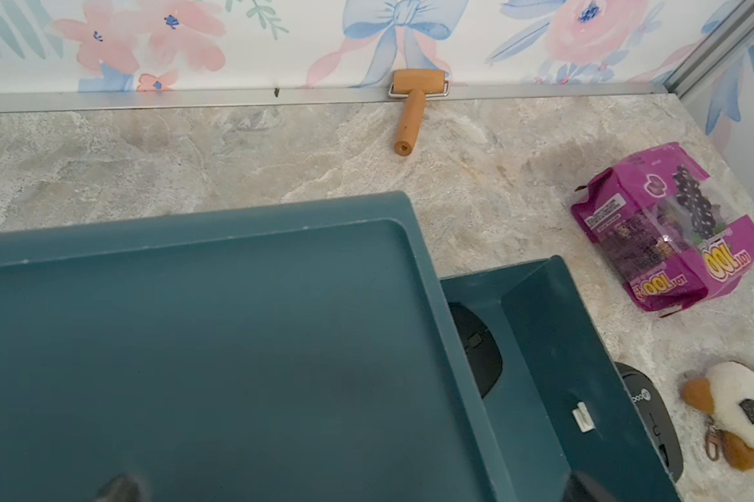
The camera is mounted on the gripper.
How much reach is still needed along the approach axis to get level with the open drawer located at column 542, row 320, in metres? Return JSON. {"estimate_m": 0.187}
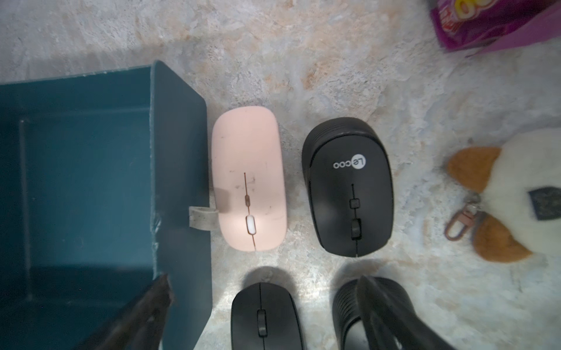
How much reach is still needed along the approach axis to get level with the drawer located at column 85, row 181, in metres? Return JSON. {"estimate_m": 0.108}
